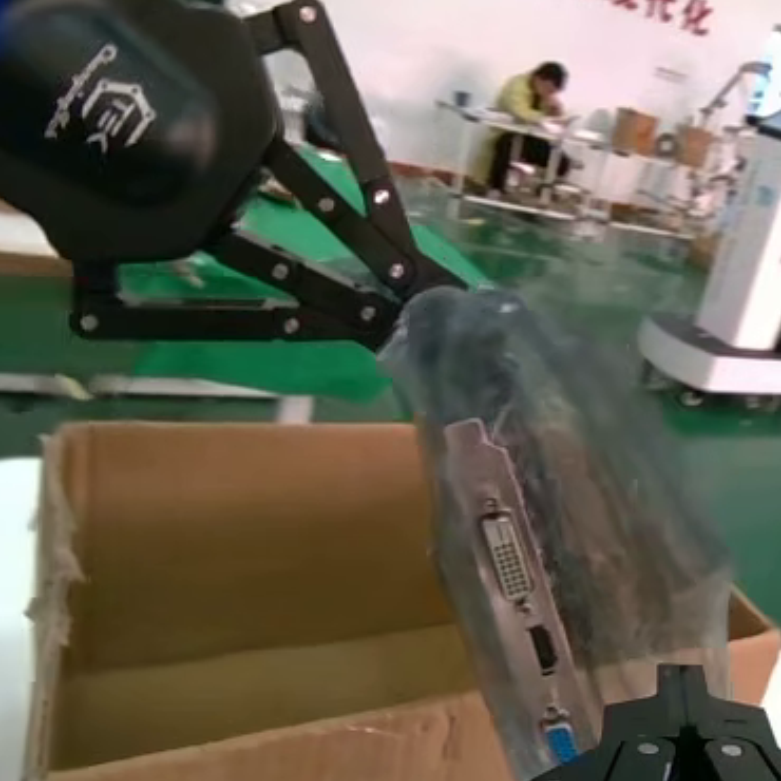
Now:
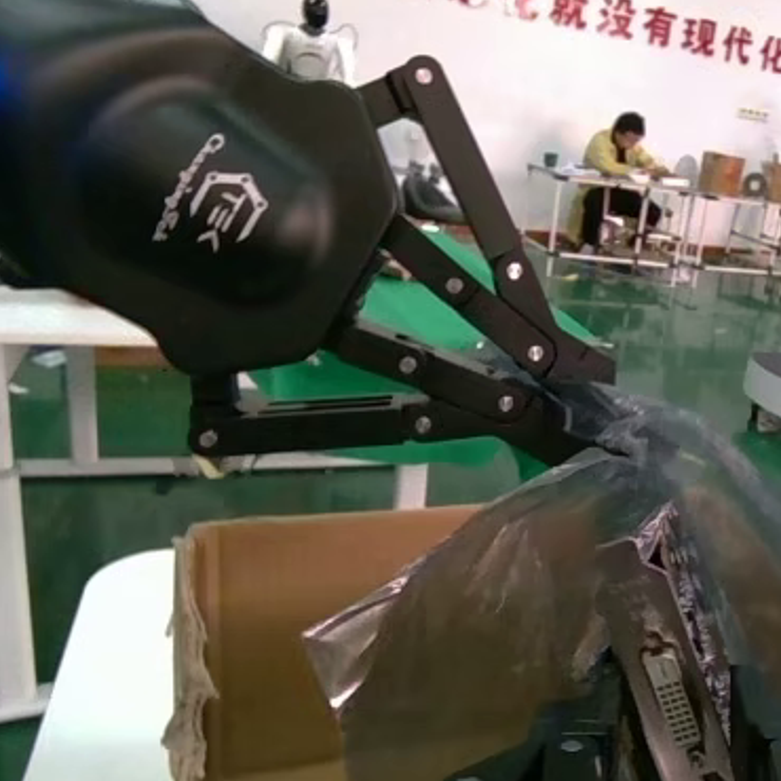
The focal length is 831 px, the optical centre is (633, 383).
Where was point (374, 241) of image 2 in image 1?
[255, 158]
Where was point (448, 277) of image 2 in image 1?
[321, 197]
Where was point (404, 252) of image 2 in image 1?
[281, 170]
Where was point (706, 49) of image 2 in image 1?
[628, 2]
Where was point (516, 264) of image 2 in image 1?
[383, 191]
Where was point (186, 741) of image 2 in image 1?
[51, 615]
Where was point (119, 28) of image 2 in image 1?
out of view
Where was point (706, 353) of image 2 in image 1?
[605, 309]
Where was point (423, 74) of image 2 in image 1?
[306, 13]
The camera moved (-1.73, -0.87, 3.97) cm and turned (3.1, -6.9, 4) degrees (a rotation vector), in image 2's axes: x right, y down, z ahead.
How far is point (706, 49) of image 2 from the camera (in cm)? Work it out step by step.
Match in image 1: (628, 2)
Lens distortion: small
Without the rotation = (628, 2) rotated by (-3.1, 6.9, -4) degrees = (703, 51)
Parallax in x = 703 - 706 = -3 px, too small to triangulate
Estimated depth: about 642.5 cm
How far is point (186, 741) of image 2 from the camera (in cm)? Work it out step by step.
Match in image 1: (51, 615)
Lens distortion: too large to triangulate
Estimated depth: about 29.4 cm
